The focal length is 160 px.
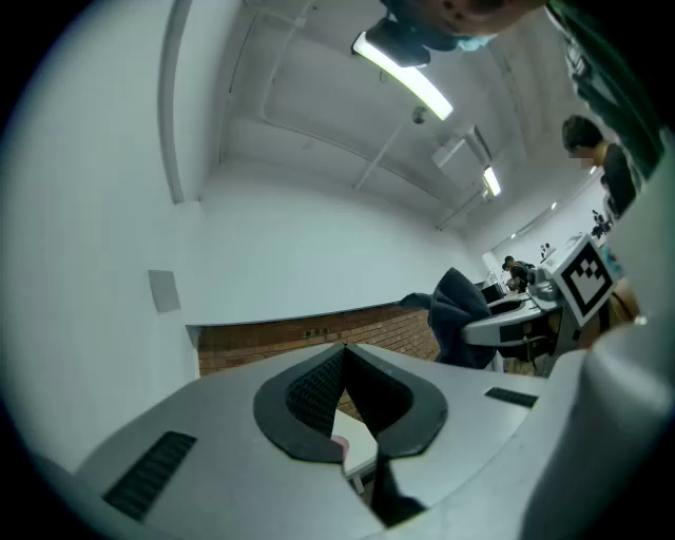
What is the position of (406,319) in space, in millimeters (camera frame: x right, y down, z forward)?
(741, 577, 1666)

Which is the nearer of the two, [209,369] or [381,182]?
[209,369]

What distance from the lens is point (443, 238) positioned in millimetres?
3155

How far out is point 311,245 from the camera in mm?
1365

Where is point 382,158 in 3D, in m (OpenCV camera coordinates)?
(0.623, -1.623, 2.064)

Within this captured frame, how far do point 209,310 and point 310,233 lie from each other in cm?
100.1

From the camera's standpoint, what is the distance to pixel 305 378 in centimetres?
6.7

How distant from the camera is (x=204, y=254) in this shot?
887mm

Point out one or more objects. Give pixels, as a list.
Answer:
- worktop (359, 448)

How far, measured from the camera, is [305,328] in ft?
3.743

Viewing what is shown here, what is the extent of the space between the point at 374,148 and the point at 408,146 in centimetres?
55.8

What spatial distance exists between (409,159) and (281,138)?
1.934 metres

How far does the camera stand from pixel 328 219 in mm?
1639

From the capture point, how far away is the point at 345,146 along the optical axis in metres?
1.720

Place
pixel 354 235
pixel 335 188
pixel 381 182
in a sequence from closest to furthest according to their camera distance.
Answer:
pixel 354 235, pixel 335 188, pixel 381 182

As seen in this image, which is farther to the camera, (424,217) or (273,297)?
(424,217)

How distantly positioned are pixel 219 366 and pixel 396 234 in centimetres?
233.5

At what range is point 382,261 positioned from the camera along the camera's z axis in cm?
171.0
